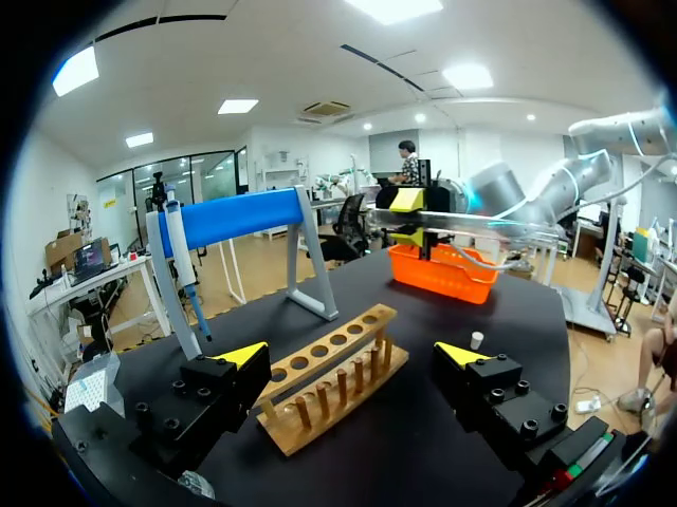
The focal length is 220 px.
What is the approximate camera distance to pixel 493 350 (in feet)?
1.07

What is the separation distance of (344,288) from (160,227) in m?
0.46

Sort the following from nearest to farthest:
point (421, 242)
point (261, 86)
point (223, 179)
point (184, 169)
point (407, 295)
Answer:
point (421, 242) → point (407, 295) → point (261, 86) → point (184, 169) → point (223, 179)

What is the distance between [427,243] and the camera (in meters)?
0.29

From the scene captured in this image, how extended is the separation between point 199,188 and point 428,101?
539.0cm

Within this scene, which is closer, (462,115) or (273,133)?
(462,115)

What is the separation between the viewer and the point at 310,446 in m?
0.20

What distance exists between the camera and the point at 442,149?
463.0 cm

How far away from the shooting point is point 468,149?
4.09 metres

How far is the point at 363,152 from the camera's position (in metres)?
6.08

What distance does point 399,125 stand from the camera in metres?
4.58

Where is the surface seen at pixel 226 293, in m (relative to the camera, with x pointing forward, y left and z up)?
(2.242, 1.379, -0.319)

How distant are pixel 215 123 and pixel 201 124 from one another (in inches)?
11.36

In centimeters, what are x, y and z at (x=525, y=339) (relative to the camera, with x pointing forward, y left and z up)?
(33.1, -35.2, -15.1)

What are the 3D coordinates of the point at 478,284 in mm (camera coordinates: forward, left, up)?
(454, -294, -46)

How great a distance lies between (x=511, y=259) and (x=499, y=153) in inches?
121.05

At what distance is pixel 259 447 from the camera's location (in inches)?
7.46

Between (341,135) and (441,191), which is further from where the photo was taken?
(341,135)

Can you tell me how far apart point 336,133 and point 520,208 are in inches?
237.72

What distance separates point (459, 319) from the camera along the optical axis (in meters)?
0.43

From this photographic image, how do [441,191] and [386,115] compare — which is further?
[386,115]

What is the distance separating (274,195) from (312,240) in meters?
0.11

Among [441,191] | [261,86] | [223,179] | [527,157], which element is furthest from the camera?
[223,179]
